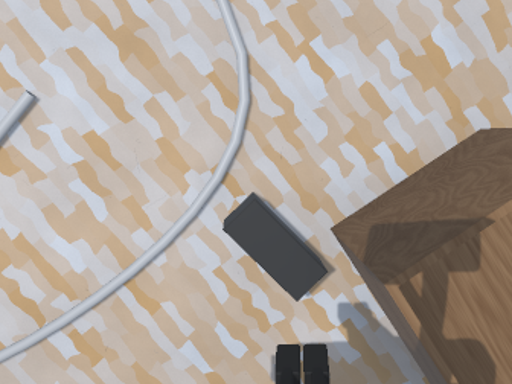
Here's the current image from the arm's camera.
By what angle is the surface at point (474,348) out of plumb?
Roughly 90°.
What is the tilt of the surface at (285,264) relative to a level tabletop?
Roughly 0°.
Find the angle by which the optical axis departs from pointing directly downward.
Roughly 8°.
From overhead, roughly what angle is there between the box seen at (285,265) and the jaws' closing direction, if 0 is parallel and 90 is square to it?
Roughly 47°.
